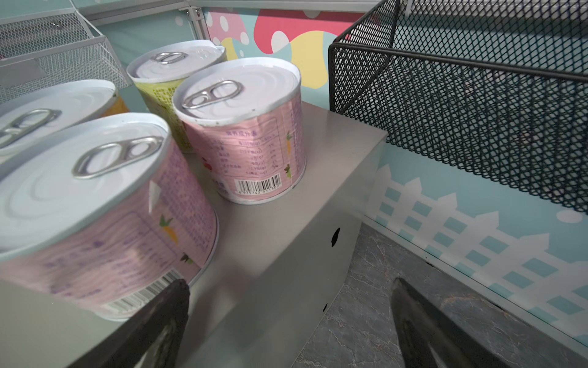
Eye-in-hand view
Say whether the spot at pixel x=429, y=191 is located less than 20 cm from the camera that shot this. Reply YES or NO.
NO
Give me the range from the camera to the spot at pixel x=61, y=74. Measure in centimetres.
approx. 32.5 cm
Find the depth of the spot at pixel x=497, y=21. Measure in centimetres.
approx. 21.2 cm
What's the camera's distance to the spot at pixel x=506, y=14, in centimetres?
approx. 20.6 cm
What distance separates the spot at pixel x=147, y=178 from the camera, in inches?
approx. 2.9 in
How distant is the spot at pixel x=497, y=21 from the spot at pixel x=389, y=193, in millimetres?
approx. 316 mm
